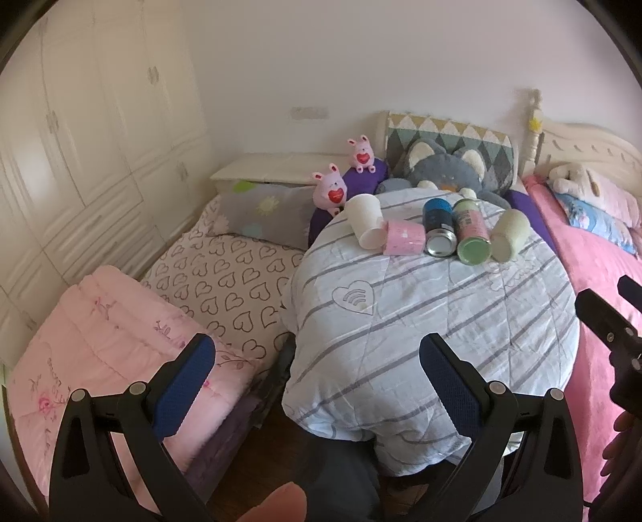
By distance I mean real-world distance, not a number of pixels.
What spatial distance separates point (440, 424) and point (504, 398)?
0.238 metres

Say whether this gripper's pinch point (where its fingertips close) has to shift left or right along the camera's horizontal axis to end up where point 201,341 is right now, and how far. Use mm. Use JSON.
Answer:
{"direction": "left", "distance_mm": 49}

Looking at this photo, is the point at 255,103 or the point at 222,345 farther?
the point at 255,103

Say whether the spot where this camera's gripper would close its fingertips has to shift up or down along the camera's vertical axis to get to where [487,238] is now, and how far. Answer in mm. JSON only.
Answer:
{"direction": "up", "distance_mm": 79}

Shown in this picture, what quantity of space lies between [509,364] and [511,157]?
1.088m

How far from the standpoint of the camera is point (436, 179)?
916mm

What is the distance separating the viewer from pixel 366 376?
10.93 inches

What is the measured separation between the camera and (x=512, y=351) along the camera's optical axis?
250 millimetres

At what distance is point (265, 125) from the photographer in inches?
59.19

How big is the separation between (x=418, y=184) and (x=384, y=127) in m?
0.363

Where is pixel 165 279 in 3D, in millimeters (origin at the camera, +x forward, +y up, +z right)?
(1087, -73, -762)

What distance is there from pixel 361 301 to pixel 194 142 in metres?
1.902

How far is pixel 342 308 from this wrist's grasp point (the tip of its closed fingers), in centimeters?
22.6

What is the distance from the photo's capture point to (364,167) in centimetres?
99.2

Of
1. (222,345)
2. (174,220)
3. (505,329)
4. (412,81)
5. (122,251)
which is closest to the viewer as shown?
(505,329)

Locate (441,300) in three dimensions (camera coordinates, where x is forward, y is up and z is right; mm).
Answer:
(338, -53, 189)

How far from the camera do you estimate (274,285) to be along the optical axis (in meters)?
0.972

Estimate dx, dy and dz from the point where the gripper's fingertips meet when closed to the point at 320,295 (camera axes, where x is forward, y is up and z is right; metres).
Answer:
(0.243, -0.012, 0.008)

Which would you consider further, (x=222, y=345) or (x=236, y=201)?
(x=236, y=201)

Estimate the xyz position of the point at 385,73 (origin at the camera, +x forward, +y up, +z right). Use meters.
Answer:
(0.973, 1.000, 0.365)

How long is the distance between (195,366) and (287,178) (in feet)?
4.314

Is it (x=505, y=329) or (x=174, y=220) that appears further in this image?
(x=174, y=220)

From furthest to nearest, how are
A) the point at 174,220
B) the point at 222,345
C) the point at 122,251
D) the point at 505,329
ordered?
the point at 174,220
the point at 122,251
the point at 222,345
the point at 505,329

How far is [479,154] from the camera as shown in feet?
2.801

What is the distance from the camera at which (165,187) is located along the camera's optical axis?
4.930 ft

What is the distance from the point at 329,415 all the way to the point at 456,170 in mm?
1006

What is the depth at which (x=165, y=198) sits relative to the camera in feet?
5.018
